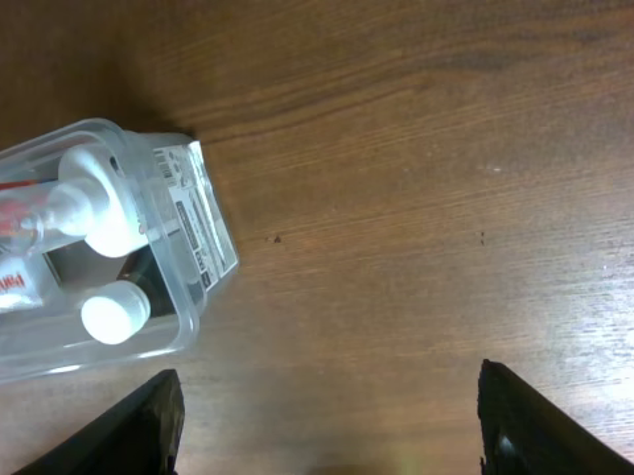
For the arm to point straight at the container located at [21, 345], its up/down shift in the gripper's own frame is 0.191 metres down.
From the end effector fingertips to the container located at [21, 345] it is 0.421 metres.
